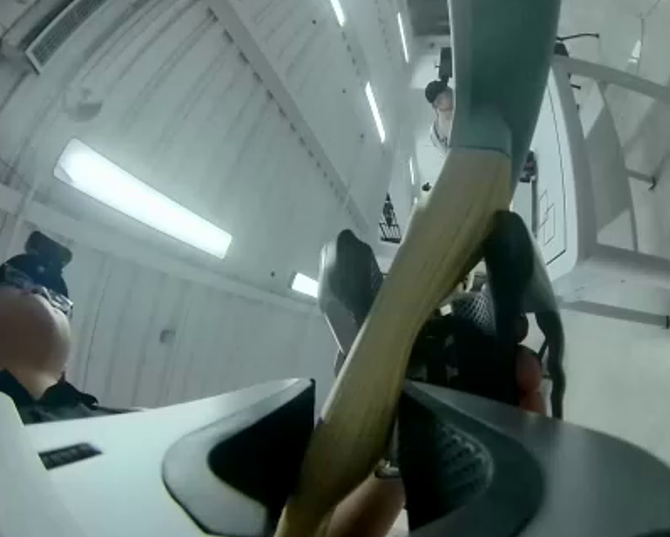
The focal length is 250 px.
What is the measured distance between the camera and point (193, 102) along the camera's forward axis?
1.65 m

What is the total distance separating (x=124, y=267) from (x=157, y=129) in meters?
0.99

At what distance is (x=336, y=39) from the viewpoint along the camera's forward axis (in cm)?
296.3

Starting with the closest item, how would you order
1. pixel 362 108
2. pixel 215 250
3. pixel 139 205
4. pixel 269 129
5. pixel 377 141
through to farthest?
pixel 139 205
pixel 215 250
pixel 269 129
pixel 362 108
pixel 377 141

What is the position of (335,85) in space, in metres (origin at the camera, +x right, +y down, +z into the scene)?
(-0.043, -2.679, 3.238)

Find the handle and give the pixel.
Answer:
[409, 286]

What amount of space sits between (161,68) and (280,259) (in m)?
2.26

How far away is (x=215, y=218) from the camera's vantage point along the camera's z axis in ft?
7.07

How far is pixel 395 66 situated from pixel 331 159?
10.185ft

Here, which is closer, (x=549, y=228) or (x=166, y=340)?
(x=549, y=228)

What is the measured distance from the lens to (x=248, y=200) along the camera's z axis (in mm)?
2455

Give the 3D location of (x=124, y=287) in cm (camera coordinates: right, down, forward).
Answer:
(-148.0, 14.5, 153.3)

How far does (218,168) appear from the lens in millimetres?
2056

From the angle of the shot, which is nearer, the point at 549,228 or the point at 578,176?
the point at 578,176

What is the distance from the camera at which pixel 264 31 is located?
1947 mm

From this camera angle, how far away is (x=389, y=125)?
15.826ft

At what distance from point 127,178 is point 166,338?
1340 millimetres

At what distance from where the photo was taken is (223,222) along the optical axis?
2.25 m
